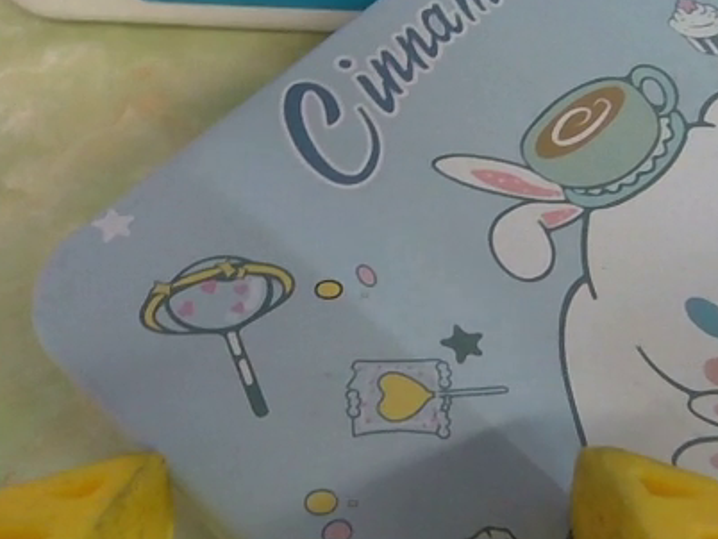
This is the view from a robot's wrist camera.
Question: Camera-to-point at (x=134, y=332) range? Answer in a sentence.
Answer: The camera's distance to the point at (x=134, y=332) comes out to 0.104m.

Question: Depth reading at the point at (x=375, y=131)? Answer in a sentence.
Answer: Along the camera's viewing axis, the point at (x=375, y=131) is 0.124m out.

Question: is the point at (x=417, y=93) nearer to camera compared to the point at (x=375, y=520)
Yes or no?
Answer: no

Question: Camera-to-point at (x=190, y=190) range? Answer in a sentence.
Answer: The range from the camera to the point at (x=190, y=190) is 0.116m.

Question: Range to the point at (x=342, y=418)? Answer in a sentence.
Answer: The point at (x=342, y=418) has a depth from the camera of 0.099m.

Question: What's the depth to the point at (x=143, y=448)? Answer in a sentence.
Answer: The camera is separated from the point at (x=143, y=448) by 0.097m.

